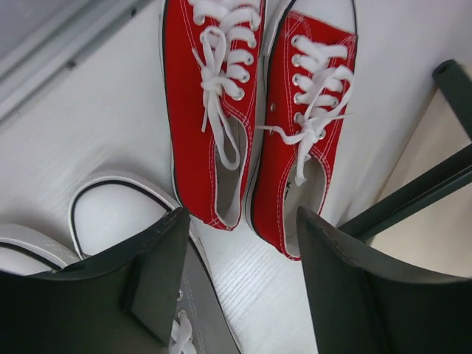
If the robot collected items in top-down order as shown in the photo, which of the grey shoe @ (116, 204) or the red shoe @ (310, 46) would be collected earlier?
the red shoe
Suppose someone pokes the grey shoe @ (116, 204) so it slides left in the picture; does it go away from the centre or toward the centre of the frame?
away from the centre
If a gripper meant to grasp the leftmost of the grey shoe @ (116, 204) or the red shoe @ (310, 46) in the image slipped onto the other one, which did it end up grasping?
the red shoe
